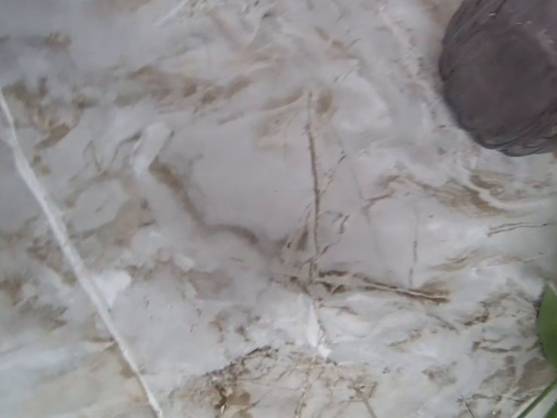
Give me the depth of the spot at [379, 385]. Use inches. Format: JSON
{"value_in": 8.5}
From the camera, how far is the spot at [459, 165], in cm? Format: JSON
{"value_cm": 26.1}
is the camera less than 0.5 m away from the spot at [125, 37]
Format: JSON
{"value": true}
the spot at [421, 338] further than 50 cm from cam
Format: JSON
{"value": false}
